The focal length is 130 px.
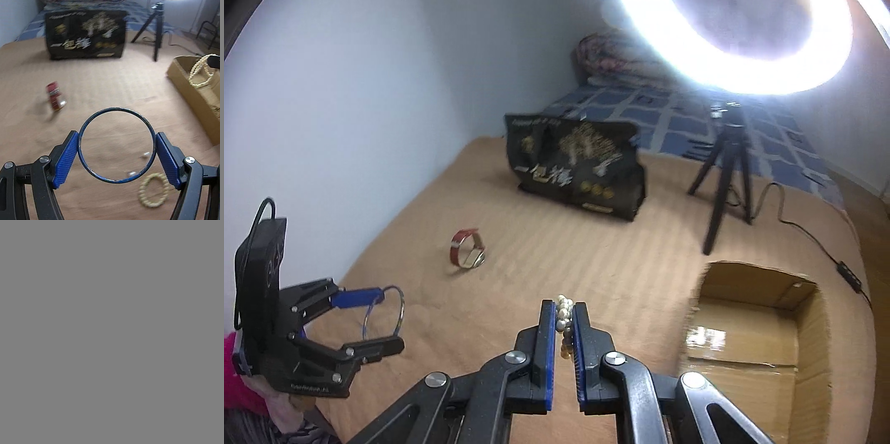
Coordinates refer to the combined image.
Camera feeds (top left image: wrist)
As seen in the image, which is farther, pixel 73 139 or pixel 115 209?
pixel 115 209

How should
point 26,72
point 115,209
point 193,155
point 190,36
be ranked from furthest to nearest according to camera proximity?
point 190,36, point 26,72, point 193,155, point 115,209

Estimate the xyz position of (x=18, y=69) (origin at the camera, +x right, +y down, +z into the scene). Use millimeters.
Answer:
(-286, -118, 324)

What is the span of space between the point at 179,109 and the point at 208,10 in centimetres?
245.0

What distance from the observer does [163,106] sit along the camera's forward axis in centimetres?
29.7

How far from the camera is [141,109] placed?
28.7cm

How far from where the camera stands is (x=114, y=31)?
323 mm

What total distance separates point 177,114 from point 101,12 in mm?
326

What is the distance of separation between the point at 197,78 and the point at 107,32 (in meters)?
0.33

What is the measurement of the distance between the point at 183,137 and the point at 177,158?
0.724 feet

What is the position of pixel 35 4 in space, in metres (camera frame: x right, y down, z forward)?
(-0.592, -0.783, 0.637)

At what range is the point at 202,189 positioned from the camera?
7.38 inches

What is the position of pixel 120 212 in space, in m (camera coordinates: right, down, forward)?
(0.016, 0.173, 0.172)

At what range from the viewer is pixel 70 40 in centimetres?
32.3

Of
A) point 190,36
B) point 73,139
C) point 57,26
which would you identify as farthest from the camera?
point 190,36

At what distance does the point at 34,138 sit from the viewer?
0.23m

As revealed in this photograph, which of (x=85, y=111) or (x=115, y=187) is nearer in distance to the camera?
(x=115, y=187)

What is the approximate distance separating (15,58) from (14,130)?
289 mm

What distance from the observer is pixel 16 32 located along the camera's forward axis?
1.586ft

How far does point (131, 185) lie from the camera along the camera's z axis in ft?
0.66

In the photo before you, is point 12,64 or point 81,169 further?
point 12,64

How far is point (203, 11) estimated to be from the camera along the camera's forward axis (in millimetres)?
1290

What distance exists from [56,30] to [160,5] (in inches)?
12.94
